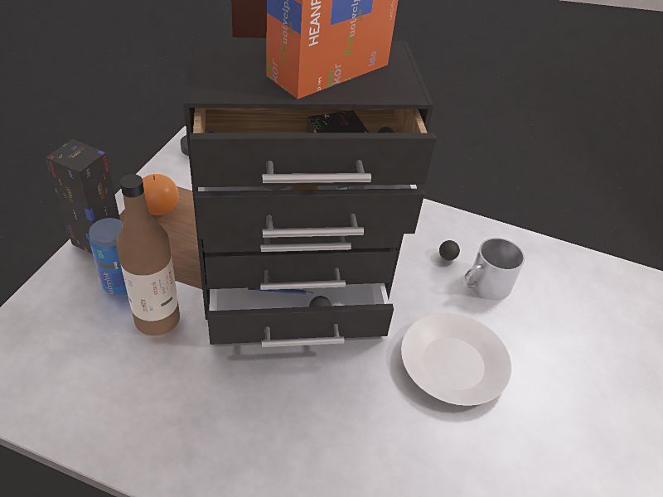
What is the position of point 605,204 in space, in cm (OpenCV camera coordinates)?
(118.3, -19.1, 266.4)

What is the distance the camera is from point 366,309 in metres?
1.000

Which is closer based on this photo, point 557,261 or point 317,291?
point 317,291

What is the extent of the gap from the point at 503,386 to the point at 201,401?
47.7 centimetres

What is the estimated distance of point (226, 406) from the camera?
0.949m

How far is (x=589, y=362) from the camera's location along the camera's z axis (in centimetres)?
106.5

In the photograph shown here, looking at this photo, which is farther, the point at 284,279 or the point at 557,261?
the point at 557,261

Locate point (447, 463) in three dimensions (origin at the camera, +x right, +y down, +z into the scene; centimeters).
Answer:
(17.1, 31.8, 91.3)

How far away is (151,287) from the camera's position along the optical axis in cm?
94.6

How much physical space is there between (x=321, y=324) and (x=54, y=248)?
5.126 feet

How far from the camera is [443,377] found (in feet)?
3.328

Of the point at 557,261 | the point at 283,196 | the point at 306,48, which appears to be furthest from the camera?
the point at 557,261

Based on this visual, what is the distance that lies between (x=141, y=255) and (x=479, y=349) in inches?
22.73

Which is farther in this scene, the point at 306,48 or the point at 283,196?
the point at 283,196

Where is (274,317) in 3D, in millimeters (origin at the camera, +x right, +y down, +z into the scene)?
(-91, 111, 986)

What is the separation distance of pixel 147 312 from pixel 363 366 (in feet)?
1.185

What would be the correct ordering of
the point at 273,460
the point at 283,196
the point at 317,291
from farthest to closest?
1. the point at 317,291
2. the point at 273,460
3. the point at 283,196

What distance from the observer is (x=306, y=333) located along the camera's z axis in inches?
40.38

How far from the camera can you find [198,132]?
731mm

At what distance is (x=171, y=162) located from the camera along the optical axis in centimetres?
135.3

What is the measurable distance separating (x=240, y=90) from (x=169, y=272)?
32.3cm

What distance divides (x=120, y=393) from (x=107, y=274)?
0.208 meters

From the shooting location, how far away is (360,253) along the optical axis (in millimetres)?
971
